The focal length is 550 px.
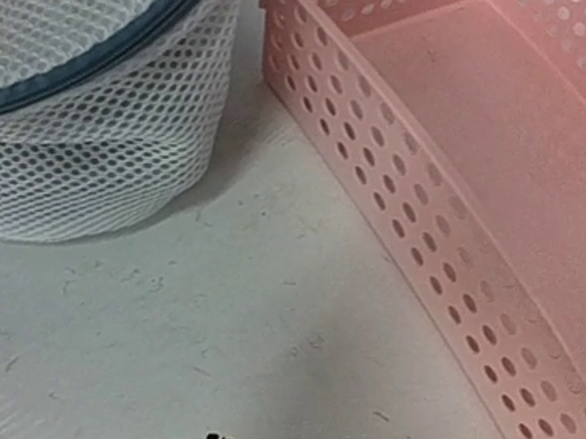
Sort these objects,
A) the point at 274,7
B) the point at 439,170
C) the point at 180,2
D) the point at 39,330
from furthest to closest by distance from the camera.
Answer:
1. the point at 274,7
2. the point at 39,330
3. the point at 439,170
4. the point at 180,2

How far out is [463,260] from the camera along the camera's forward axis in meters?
0.201

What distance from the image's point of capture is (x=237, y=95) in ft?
0.941

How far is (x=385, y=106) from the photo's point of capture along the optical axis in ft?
0.671

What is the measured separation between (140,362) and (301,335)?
0.069 metres

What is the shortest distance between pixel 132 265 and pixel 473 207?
0.475ft

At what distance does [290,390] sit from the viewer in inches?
8.75

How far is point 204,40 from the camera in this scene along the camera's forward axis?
0.553ft

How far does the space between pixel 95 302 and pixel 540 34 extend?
32.2cm

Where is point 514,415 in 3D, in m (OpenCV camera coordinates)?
(0.094, 0.081, 0.209)

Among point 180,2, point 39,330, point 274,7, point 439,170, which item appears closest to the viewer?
point 180,2

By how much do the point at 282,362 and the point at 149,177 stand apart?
3.74 inches

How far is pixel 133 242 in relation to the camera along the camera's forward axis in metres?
0.239

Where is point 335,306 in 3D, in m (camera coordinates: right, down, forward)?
(0.019, 0.039, 0.243)

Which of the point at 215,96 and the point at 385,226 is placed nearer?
the point at 215,96

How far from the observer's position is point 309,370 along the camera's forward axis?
0.746ft

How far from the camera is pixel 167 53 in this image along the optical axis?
155 millimetres

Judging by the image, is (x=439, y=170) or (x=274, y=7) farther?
(x=274, y=7)

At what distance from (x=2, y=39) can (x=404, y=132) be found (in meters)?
0.142

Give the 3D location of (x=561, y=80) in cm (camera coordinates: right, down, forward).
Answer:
(18.3, -8.9, 33.5)

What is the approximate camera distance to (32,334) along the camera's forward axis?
21.2 centimetres

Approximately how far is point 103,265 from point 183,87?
0.330ft

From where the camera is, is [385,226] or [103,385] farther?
[385,226]
